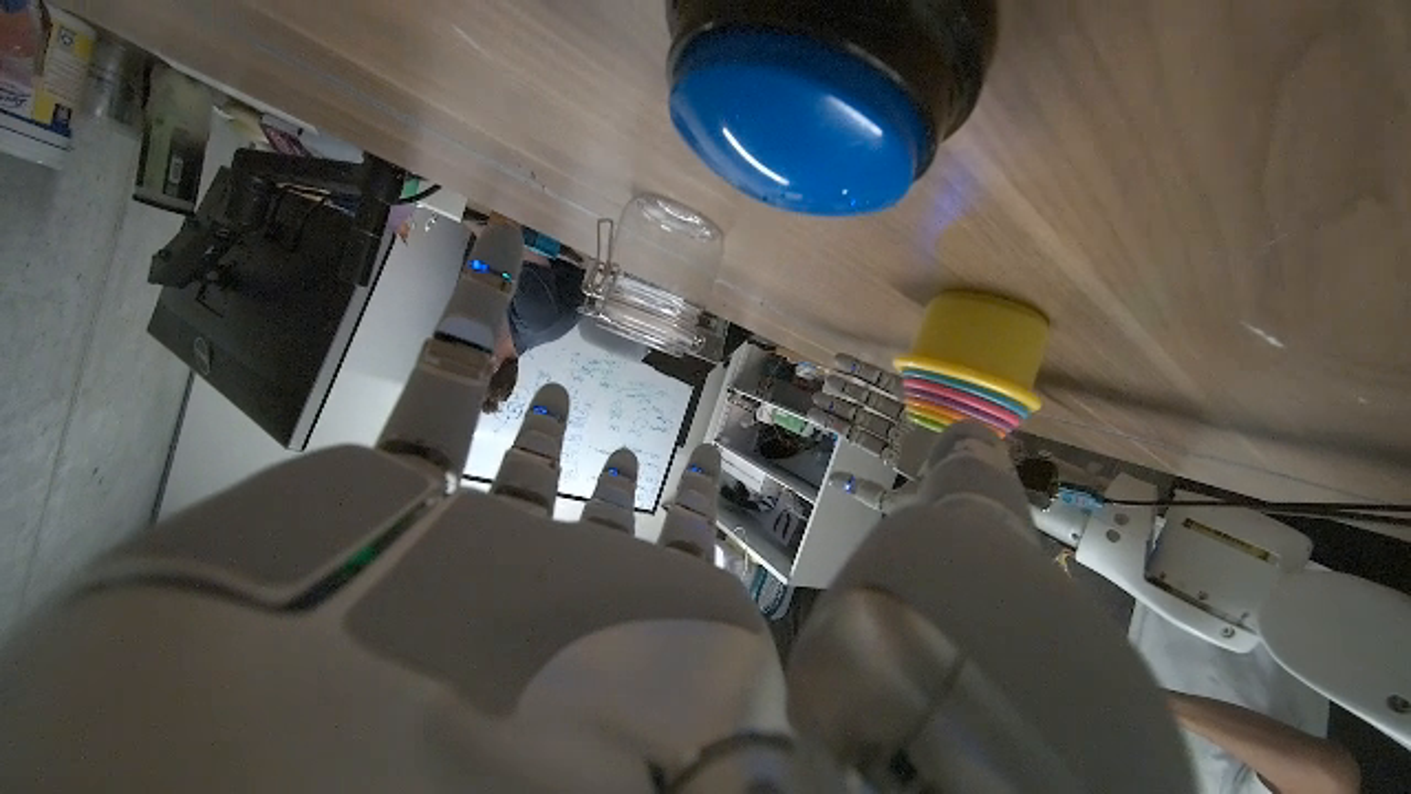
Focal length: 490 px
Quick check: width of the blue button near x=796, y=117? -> I'd estimate 4.5 centimetres.
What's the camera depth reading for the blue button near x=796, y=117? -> About 12.1 centimetres.
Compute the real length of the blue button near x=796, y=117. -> I'd guess 6.6 centimetres.
